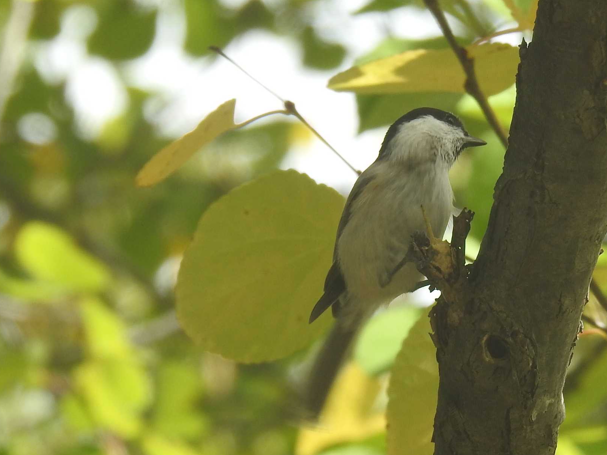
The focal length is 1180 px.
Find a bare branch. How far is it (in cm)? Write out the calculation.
Location: (285, 109)
Endpoints: (209, 48), (359, 173)
Apparent size = sqrt((359 - 209)^2 + (173 - 48)^2) = 195 px
Real size ≈ 6.1 cm
Depth = focal length * real size / apparent size = 1180 * 6.1 / 195 = 36.9 cm
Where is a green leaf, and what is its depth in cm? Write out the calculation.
Location: (259, 269)
Endpoints: (219, 353), (303, 175)
Apparent size = sqrt((303 - 219)^2 + (353 - 175)^2) = 197 px
Real size ≈ 6.3 cm
Depth = focal length * real size / apparent size = 1180 * 6.3 / 197 = 37.7 cm
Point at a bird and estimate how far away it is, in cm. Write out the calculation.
Location: (385, 231)
Endpoints: (306, 408), (440, 109)
Apparent size = sqrt((440 - 306)^2 + (408 - 109)^2) = 328 px
Real size ≈ 12.1 cm
Depth = focal length * real size / apparent size = 1180 * 12.1 / 328 = 43.5 cm
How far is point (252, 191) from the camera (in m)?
0.367
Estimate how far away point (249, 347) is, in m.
0.379
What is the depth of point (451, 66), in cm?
36.6
